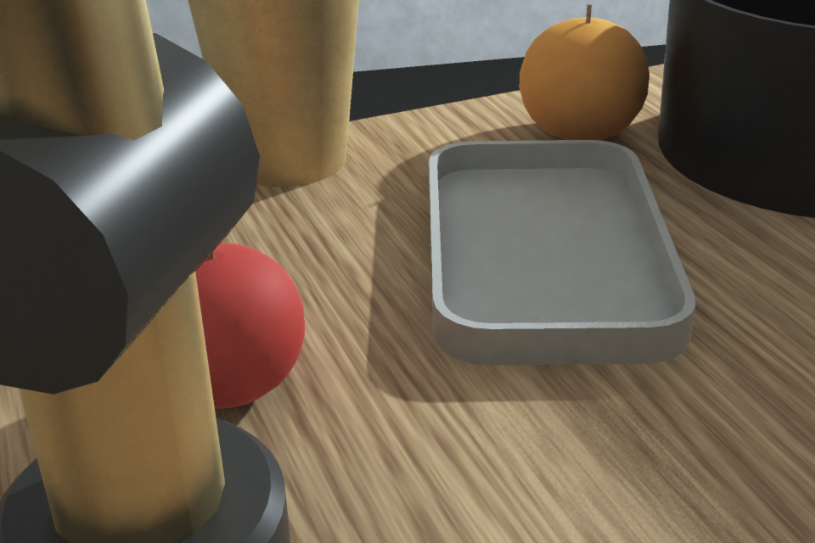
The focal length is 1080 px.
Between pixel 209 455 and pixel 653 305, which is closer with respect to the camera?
pixel 209 455

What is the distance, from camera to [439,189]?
553 mm

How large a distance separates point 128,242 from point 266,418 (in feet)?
0.597

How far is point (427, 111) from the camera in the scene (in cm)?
64.7

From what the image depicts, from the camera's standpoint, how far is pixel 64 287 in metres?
0.235

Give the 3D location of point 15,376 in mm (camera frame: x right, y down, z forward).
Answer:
(-93, 25, 255)

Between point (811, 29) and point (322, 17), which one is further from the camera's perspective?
point (322, 17)

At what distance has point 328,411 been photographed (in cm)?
40.6

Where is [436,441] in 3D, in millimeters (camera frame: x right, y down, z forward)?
(11, 62, 390)

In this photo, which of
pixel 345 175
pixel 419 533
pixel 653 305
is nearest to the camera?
pixel 419 533

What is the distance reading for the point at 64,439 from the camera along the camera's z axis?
27.8 centimetres

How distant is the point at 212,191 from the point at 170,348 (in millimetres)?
42

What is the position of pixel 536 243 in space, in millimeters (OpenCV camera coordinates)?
(60, -13, 505)

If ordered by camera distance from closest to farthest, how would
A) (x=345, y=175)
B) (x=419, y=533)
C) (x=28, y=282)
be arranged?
(x=28, y=282) → (x=419, y=533) → (x=345, y=175)

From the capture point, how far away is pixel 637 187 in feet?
1.738

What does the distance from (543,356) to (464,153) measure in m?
0.172

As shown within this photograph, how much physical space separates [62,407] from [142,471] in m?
0.028

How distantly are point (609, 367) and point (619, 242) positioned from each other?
0.096 metres

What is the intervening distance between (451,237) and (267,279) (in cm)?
14.3

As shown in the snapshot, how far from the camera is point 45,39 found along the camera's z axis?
223mm

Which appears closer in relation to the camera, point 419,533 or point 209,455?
point 209,455

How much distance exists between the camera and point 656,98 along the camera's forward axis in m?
0.658

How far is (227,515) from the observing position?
311mm
